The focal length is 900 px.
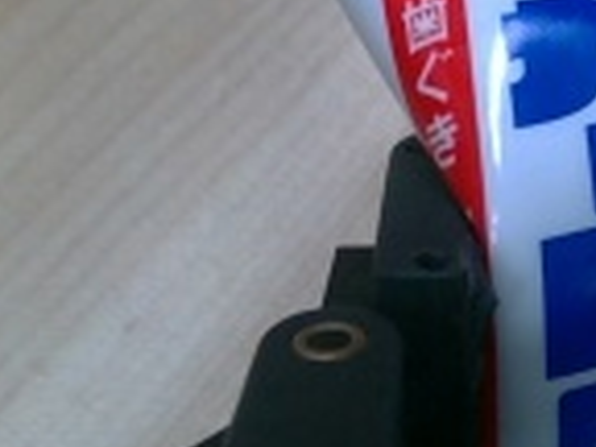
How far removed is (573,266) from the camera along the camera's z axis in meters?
0.084

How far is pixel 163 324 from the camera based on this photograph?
18.0 cm

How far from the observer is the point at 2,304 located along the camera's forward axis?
18.4 centimetres

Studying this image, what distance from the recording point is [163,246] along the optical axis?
181 millimetres

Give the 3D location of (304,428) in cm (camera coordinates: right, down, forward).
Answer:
(0.1, 1.4, 6.3)

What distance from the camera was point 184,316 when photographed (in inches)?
7.07

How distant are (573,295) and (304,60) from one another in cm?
10.8

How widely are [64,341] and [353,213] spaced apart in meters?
0.060

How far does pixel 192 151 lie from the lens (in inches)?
7.17

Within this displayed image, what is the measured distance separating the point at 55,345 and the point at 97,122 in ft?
0.143

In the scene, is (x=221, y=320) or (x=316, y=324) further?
(x=221, y=320)

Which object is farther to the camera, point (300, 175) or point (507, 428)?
point (300, 175)

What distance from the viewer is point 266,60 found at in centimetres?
18.2

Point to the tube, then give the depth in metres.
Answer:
(564,275), 0.084 metres

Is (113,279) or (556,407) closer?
(556,407)

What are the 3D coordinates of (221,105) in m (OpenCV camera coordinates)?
(-0.015, -0.024, 0.182)

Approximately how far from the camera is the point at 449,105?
84 mm

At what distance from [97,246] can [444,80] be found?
0.371ft
